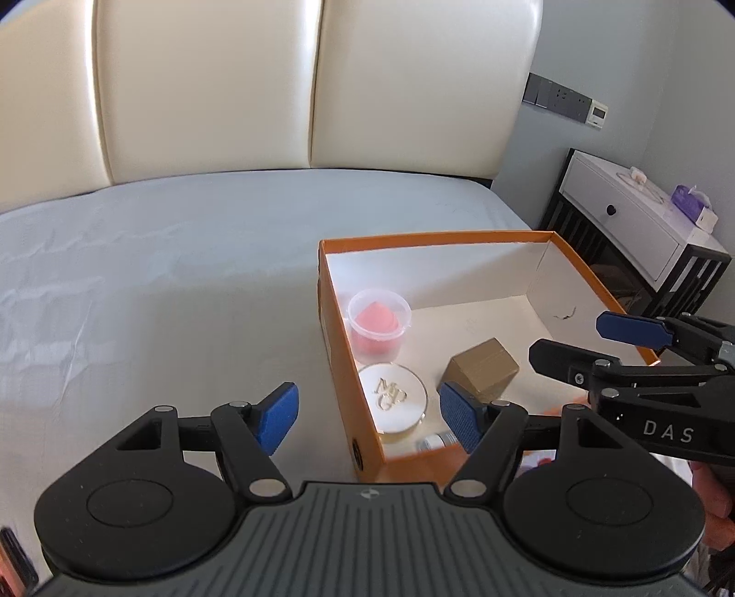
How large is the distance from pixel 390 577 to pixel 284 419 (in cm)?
8.8

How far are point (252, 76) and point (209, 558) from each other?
0.702m

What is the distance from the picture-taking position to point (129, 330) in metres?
0.349

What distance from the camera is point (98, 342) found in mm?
327

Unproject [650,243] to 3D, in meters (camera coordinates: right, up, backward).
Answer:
(0.657, 0.150, -0.594)

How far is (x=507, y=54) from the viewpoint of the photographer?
1.782ft

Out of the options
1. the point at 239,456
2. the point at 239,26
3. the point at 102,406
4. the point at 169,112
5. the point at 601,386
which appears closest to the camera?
the point at 239,456

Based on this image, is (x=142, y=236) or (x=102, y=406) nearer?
(x=102, y=406)

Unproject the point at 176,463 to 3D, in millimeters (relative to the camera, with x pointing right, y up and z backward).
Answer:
(-44, -36, -63)

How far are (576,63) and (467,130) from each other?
446 mm

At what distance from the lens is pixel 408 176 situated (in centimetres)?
72.1

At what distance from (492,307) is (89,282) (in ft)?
1.954

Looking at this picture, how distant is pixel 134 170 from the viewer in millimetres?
577

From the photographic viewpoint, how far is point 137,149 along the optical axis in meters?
0.545

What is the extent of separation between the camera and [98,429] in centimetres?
25.4

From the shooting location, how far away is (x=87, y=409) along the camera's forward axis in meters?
0.265

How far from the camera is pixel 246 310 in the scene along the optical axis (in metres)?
0.397

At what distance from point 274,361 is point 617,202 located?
2.839 feet

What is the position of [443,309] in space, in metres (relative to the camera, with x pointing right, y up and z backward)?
(0.093, -0.002, -0.431)

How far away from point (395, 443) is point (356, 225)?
367 millimetres

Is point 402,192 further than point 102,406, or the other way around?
point 402,192

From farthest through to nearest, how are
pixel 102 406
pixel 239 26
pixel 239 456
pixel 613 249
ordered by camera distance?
pixel 613 249
pixel 239 26
pixel 102 406
pixel 239 456

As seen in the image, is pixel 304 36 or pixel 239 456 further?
pixel 304 36
